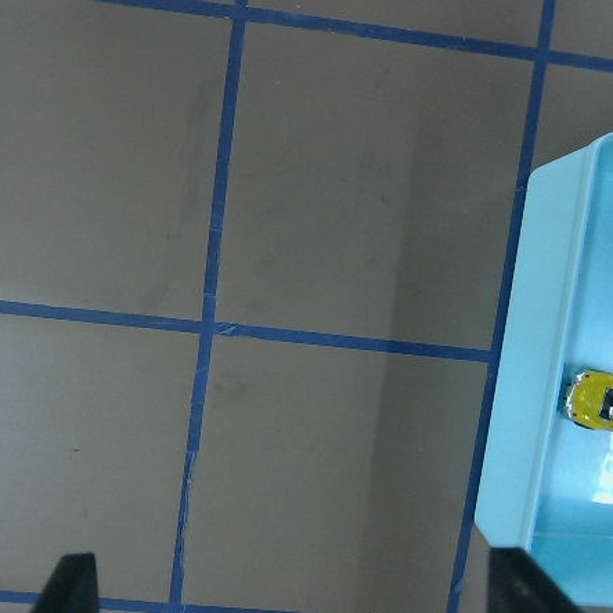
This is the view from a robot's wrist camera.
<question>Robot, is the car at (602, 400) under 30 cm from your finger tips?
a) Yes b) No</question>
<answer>b</answer>
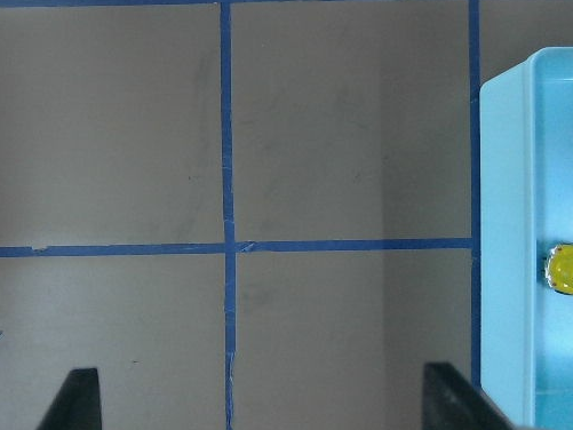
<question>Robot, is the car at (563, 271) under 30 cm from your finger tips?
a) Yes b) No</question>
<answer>b</answer>
